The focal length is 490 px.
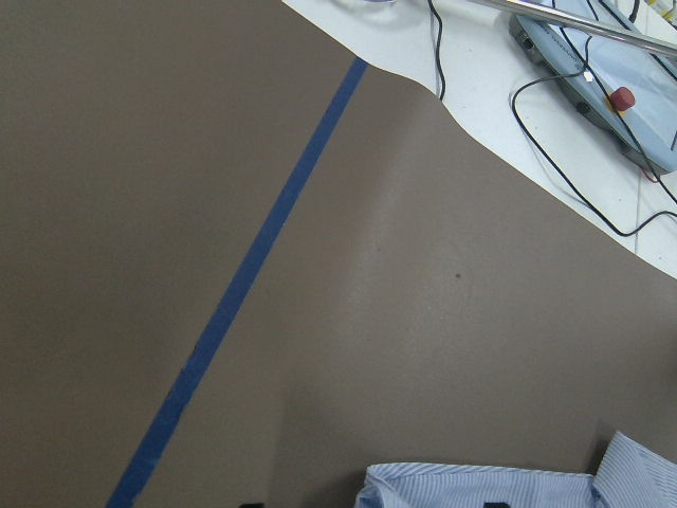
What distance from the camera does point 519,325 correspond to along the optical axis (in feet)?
1.068

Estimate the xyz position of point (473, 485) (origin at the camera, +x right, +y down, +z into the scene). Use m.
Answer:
(0.073, 0.125, 0.269)

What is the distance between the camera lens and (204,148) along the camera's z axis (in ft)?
0.888

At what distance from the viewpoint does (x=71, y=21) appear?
0.262 metres

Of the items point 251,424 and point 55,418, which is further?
point 251,424

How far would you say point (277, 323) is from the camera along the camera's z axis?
9.97 inches

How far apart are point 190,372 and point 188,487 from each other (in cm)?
4.9

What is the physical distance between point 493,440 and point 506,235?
0.141 metres

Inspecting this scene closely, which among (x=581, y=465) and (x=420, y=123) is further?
(x=420, y=123)

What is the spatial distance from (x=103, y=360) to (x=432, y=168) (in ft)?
0.773

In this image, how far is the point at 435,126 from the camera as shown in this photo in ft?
1.170

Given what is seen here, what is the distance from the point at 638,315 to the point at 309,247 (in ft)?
0.906

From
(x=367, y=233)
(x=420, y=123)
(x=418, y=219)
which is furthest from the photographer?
(x=420, y=123)

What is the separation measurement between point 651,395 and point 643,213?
1.167 feet

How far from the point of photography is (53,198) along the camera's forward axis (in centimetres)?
22.8

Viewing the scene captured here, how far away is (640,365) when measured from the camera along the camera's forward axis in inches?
14.32

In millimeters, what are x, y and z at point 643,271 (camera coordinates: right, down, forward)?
(252, 12, 406)

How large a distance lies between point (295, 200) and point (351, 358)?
9.5cm

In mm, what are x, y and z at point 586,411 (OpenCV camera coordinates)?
(164, 102, 325)

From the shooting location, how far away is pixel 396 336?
28.1 cm

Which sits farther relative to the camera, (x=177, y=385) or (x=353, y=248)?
(x=353, y=248)

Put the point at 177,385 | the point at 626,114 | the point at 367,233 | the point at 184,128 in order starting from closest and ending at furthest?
the point at 177,385 → the point at 184,128 → the point at 367,233 → the point at 626,114

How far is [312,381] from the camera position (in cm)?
25.0
